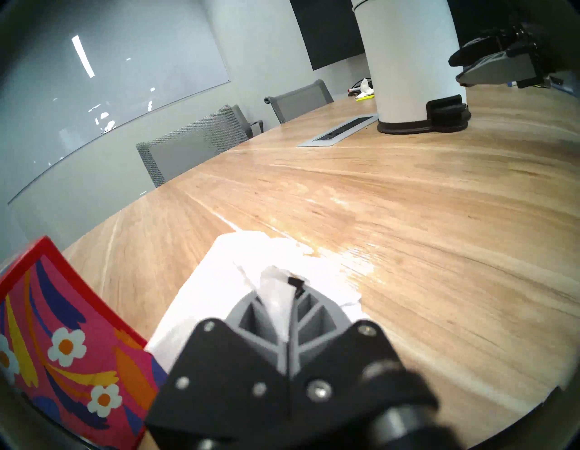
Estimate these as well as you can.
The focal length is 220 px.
What depth would a depth sensor at the camera report for the point at (194,117) (mm)? Format: JSON
Answer:
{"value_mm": 2280}
depth of the point at (115,289)
I need it in mm. Format: JSON
Answer:
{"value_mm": 258}
hey which is further back, the point at (275,94) or the point at (445,232)
Format: JSON
Answer:
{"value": "point at (275,94)"}
Which is the far one, the point at (141,102) or the point at (265,197)? Format: JSON
Answer:
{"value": "point at (141,102)"}
